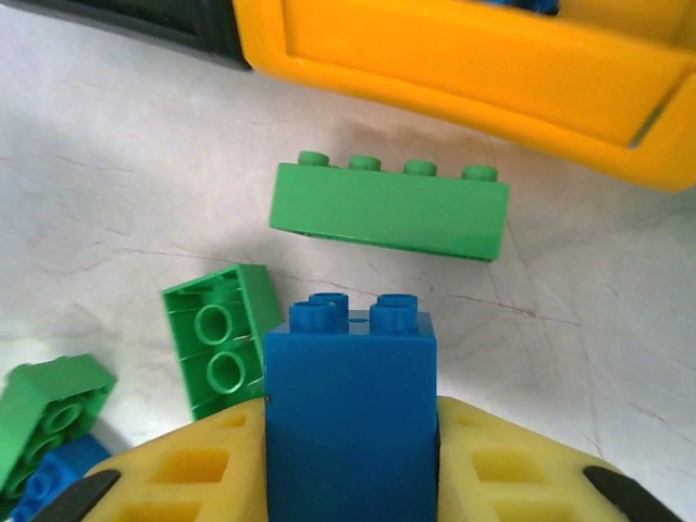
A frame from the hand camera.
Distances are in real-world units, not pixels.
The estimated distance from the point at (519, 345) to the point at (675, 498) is 6 centimetres.
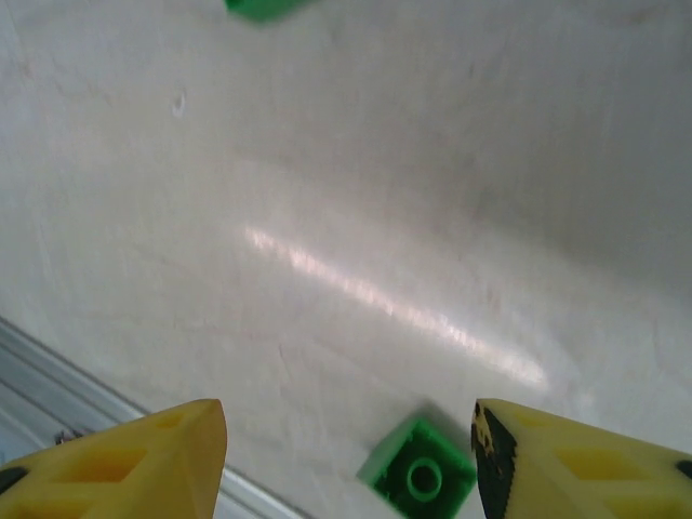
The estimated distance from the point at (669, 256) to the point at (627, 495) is 10 centimetres.
